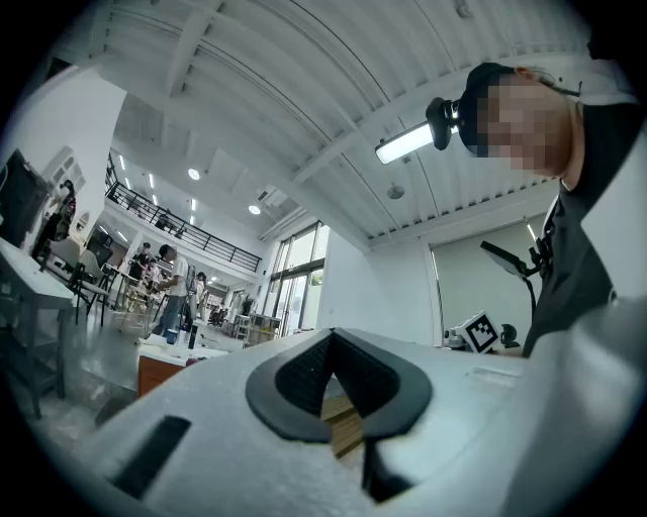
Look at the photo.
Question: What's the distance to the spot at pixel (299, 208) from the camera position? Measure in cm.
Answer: About 548.9 centimetres.

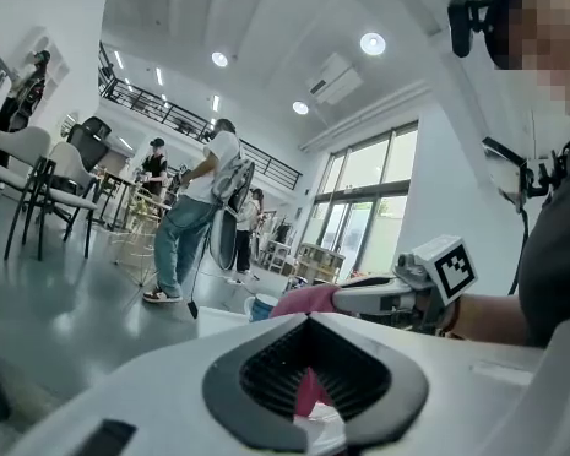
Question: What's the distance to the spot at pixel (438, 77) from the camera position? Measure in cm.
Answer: About 92.9 centimetres.

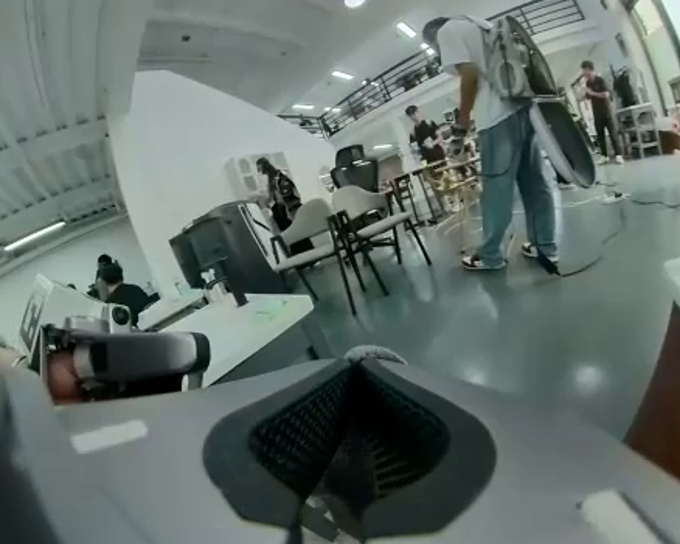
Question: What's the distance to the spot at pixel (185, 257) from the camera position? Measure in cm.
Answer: About 215.1 centimetres.

